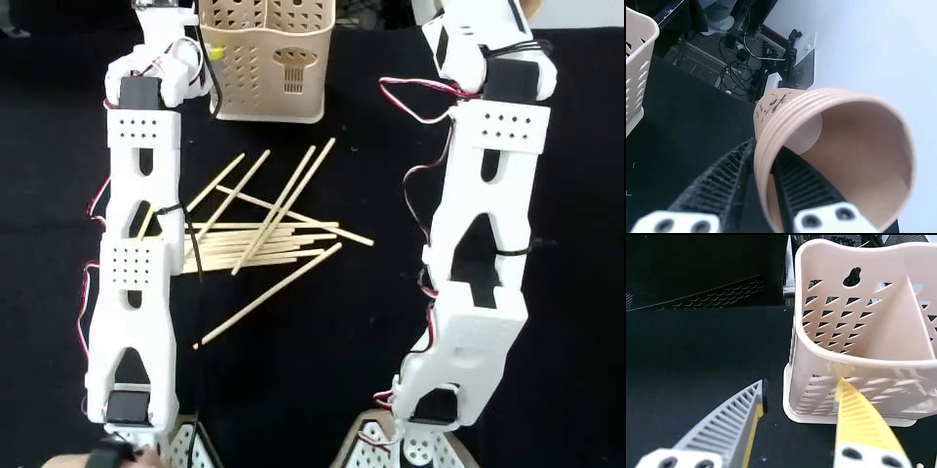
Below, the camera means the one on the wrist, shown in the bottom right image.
In the actual world, pixel (812, 432) is how far from pixel (754, 310)? Tell me briefly.
About 16.3 centimeters.
What is the true 3D distance from pixel (670, 421) to pixel (709, 445)? Tell me briefly.
Roughly 16.9 centimeters in a straight line.
depth of pixel (714, 315) relative to pixel (812, 432), how much more
Tell me briefly.
My estimate is 6.0 centimeters.
At what distance from the camera does pixel (668, 447) appear? Tell me briefly.
Maybe 21.4 centimeters.
